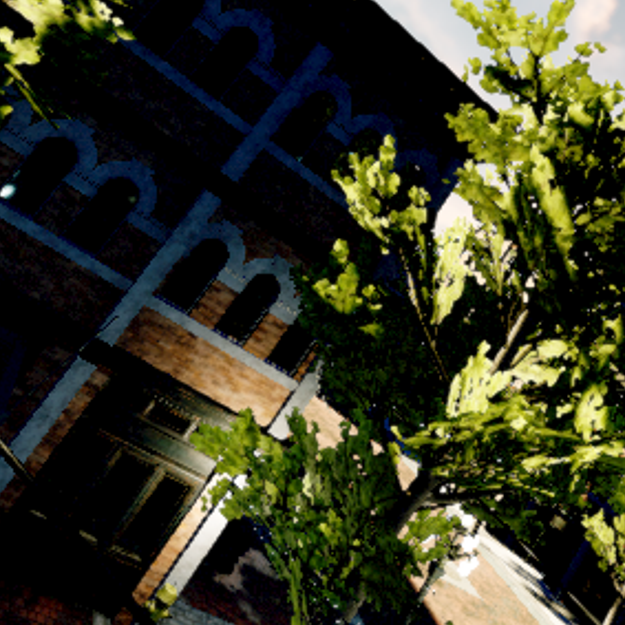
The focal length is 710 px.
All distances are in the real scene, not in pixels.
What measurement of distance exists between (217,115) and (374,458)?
18.1 ft

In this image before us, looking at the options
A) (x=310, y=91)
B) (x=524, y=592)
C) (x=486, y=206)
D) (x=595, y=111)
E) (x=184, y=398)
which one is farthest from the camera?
(x=524, y=592)

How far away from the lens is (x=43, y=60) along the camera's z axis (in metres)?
9.80

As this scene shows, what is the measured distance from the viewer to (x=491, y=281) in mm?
8501

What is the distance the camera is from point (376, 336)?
8.30 metres

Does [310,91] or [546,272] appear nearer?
[546,272]

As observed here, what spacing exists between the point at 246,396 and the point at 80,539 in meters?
9.36

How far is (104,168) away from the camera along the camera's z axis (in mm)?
10431

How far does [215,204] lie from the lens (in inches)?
422

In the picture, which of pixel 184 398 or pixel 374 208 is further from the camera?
pixel 184 398

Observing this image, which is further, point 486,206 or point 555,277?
point 486,206

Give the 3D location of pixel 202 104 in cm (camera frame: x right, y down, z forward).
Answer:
(-161, -310, 1041)

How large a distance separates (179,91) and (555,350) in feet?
21.4

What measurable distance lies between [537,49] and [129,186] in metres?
6.57

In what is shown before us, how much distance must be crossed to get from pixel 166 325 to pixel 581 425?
21.6 ft

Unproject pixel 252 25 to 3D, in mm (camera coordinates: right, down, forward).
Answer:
(-912, -4304, 10224)

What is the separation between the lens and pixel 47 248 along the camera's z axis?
34.7 feet

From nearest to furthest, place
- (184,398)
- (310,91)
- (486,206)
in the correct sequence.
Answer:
(486,206) → (310,91) → (184,398)

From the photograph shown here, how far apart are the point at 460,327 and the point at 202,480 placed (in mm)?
4897

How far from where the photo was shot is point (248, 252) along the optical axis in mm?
11209

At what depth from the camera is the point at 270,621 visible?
601 inches

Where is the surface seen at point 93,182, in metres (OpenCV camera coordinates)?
(-3.01, -1.92, 10.43)

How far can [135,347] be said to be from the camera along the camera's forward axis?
440 inches
